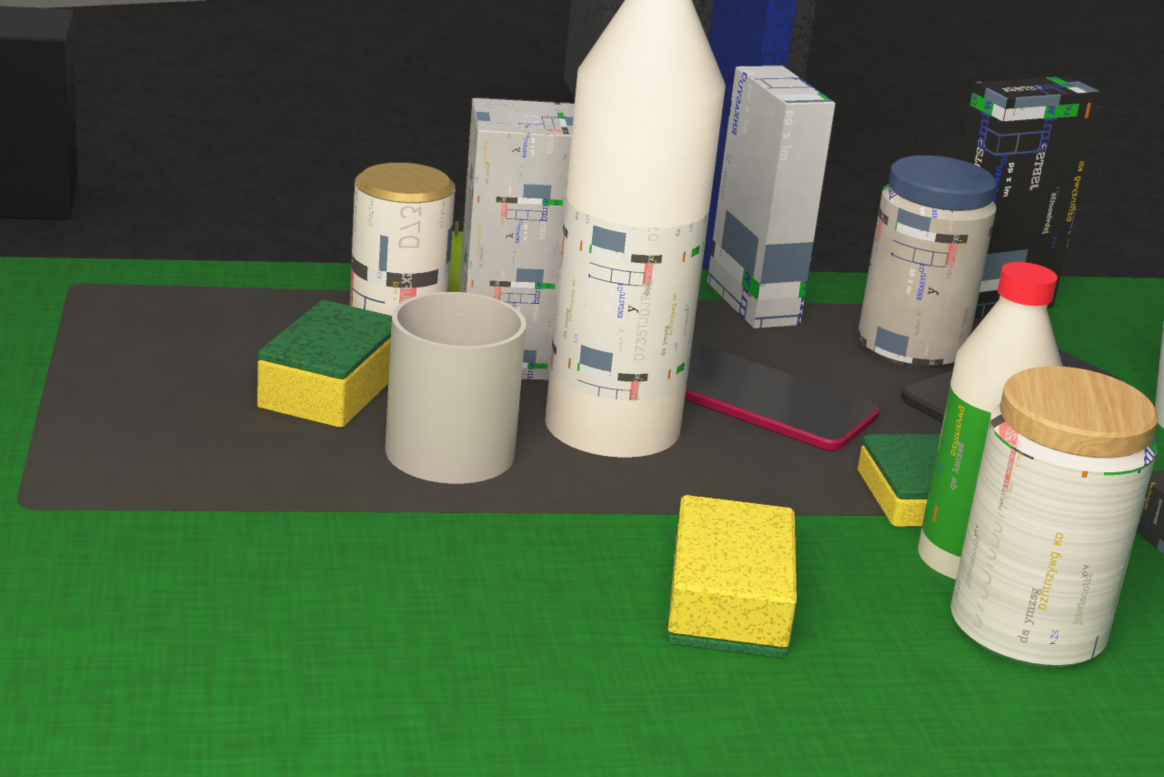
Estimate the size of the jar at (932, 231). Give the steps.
Real size ≈ 15.0 cm
Endpoints: (909, 367), (946, 157)
Size in pixels = sqrt((946 - 909)^2 + (367 - 157)^2) = 213 px
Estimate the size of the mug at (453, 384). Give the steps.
Real size ≈ 12.1 cm
Endpoints: (446, 482), (461, 292)
Size in pixels = sqrt((461 - 446)^2 + (482 - 292)^2) = 191 px
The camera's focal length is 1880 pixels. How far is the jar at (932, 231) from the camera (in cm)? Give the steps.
Distance = focal length * real size / size in pixels = 1880 * 15.0 / 213 = 132.4 cm
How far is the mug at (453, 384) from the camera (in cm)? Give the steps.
Distance = focal length * real size / size in pixels = 1880 * 12.1 / 191 = 119.1 cm
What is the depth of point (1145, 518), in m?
1.146
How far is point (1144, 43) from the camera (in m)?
5.053
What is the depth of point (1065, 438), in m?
0.951
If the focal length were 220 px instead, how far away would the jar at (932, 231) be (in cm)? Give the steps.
Distance = focal length * real size / size in pixels = 220 * 15.0 / 213 = 15.5 cm
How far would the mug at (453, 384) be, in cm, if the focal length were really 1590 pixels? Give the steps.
Distance = focal length * real size / size in pixels = 1590 * 12.1 / 191 = 100.7 cm
